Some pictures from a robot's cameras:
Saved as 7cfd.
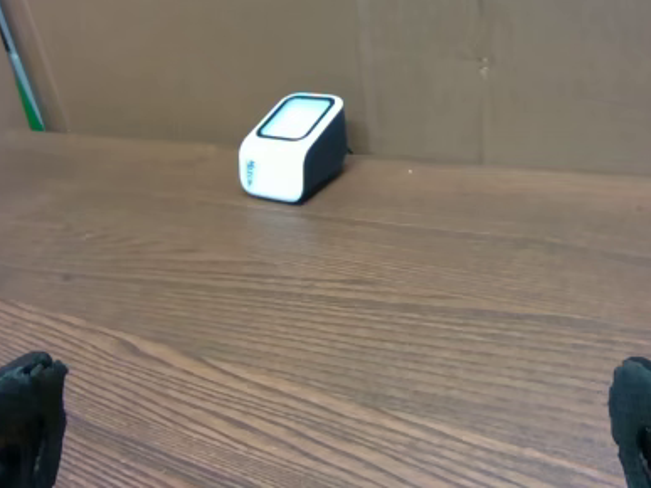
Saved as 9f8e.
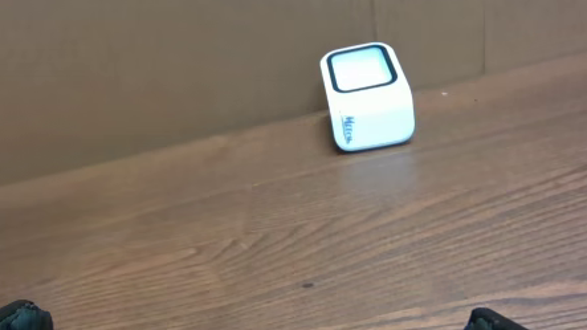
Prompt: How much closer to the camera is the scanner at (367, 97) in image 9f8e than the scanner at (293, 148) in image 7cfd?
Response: 4.5 inches.

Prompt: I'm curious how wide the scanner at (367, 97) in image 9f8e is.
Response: 3.5 inches.

